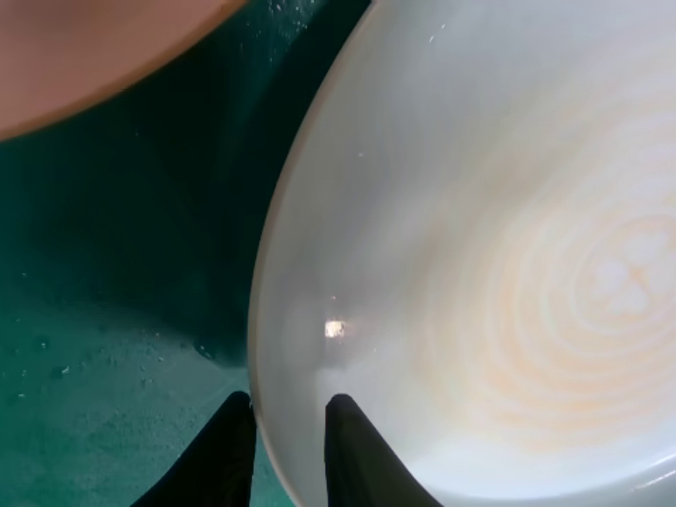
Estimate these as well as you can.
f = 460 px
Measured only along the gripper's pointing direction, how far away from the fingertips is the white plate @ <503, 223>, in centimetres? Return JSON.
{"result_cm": 2.3}

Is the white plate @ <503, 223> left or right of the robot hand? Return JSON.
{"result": "right"}

